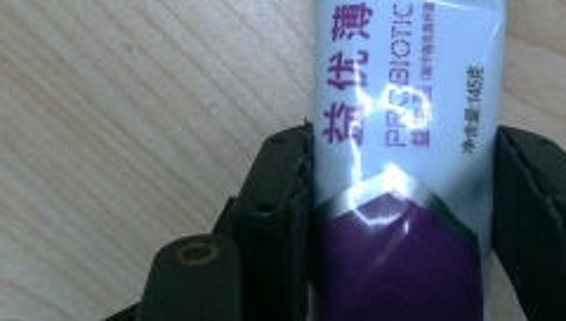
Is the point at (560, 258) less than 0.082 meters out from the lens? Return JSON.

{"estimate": true}

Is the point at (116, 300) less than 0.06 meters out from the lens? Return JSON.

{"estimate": false}

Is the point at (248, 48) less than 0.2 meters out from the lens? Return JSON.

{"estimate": true}

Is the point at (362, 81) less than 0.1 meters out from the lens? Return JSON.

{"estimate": true}

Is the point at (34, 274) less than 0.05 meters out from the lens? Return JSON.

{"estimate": false}

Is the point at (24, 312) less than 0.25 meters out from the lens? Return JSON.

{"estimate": true}

